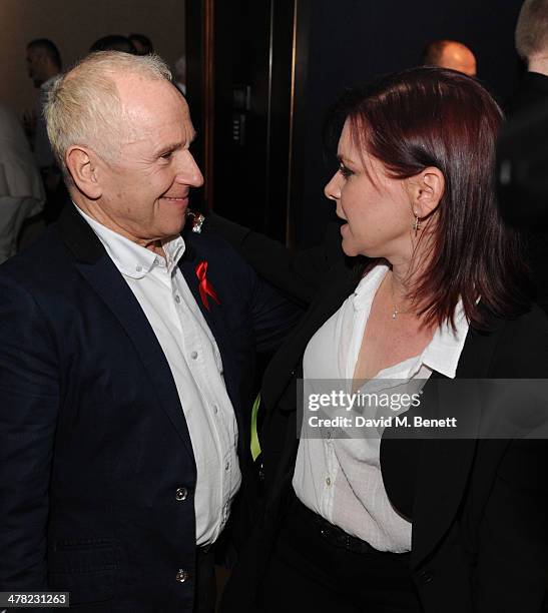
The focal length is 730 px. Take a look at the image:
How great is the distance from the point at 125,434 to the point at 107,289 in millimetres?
297

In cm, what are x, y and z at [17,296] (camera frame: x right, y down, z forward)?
(-48, -2, 137)

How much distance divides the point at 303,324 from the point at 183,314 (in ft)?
1.08

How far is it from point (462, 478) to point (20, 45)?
4065 mm

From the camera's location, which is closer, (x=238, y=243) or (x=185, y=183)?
(x=185, y=183)

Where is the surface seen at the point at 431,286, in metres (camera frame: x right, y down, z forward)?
(0.34, -0.04, 1.56)

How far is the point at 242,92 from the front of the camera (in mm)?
4121

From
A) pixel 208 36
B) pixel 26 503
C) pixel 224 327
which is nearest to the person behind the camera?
pixel 26 503

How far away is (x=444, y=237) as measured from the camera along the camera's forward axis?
1.52 m

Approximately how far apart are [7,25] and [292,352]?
3.60m

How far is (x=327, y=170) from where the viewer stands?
3.95 meters

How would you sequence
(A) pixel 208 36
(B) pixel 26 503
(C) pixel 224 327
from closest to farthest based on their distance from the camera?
(B) pixel 26 503 → (C) pixel 224 327 → (A) pixel 208 36

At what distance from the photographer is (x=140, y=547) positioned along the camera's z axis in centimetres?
157

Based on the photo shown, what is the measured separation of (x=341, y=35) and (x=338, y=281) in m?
2.46

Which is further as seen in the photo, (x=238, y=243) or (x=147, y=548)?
(x=238, y=243)

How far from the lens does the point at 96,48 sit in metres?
3.89

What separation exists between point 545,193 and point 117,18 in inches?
168

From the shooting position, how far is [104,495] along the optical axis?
59.8 inches

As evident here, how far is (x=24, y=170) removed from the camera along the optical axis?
4316 millimetres

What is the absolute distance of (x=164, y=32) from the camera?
4305 mm

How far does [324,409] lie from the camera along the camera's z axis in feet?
5.44

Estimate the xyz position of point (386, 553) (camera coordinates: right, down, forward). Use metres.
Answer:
(0.25, 0.55, 1.60)
